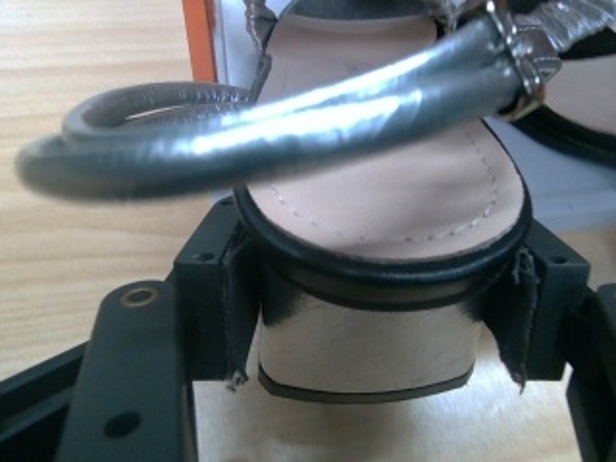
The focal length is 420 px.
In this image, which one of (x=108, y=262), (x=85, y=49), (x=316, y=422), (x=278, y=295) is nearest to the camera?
(x=278, y=295)

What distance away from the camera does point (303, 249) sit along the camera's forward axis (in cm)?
7.3

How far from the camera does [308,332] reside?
8.0 cm

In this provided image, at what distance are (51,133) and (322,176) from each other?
149 mm

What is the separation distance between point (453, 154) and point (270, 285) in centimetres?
4.8

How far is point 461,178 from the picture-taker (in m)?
0.085

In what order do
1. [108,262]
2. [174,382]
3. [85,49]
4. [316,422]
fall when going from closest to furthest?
[174,382], [316,422], [108,262], [85,49]

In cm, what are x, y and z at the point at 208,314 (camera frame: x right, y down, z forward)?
(-1.8, 1.5, 7.8)

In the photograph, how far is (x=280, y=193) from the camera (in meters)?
0.083

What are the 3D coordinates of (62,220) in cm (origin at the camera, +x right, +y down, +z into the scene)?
(-8.8, -0.4, 15.7)

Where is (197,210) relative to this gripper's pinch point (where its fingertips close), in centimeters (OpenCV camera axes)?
(-5.4, -0.3, 5.4)

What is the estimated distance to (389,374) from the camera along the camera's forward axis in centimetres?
8.3

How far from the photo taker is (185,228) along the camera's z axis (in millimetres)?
157

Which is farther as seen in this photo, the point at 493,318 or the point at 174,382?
the point at 493,318

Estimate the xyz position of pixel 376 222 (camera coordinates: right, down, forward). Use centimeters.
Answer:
(1.3, -0.2, 7.8)

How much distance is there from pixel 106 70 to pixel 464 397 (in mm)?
211

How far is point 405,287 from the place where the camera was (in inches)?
2.76

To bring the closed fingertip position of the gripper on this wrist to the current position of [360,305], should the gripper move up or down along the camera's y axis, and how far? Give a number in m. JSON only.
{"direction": "down", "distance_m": 0.018}

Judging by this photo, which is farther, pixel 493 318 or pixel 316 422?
pixel 316 422

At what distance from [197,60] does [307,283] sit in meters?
0.090

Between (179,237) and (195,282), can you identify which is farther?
(179,237)

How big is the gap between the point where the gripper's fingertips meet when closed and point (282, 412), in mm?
62

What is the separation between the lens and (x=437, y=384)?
87mm

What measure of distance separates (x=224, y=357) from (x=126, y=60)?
188 mm

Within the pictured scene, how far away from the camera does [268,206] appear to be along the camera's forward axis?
8.1 centimetres

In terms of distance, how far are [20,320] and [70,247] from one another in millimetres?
28

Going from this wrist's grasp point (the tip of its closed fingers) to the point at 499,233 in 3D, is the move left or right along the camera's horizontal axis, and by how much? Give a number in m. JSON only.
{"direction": "right", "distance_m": 0.024}
